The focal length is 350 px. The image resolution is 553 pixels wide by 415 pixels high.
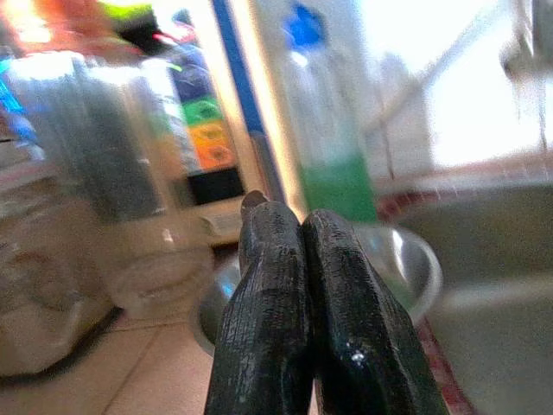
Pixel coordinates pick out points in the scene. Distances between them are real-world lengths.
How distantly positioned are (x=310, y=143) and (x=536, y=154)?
1.059 ft

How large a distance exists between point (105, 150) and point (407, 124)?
0.362 m

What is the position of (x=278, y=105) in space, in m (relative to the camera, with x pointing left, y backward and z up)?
(0.001, -0.292, 0.086)

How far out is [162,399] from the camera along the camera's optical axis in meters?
0.206

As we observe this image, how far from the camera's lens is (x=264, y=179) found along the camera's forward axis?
314 millimetres

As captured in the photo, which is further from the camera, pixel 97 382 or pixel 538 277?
pixel 538 277

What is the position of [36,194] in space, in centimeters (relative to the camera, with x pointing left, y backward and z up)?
(17.6, -24.9, 1.0)

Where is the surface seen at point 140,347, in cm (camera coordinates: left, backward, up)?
(10.5, -26.1, -10.5)

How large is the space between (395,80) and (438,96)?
59 millimetres

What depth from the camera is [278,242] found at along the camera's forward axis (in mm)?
74

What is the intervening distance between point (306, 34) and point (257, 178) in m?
0.126

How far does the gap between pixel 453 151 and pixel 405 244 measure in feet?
0.983

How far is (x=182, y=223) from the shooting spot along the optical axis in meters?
0.308

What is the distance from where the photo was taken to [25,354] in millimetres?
236

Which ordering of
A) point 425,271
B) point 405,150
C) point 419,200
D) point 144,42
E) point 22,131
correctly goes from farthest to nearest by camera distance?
point 405,150 → point 419,200 → point 144,42 → point 22,131 → point 425,271

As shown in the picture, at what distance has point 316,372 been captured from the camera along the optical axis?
0.200 ft

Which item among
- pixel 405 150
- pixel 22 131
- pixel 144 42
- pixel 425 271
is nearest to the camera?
pixel 425 271

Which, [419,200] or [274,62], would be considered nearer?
[274,62]

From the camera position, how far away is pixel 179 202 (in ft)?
1.014

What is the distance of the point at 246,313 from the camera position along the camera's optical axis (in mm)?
60

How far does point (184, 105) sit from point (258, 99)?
0.215 ft

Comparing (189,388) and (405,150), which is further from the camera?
(405,150)

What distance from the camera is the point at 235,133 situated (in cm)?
30.2
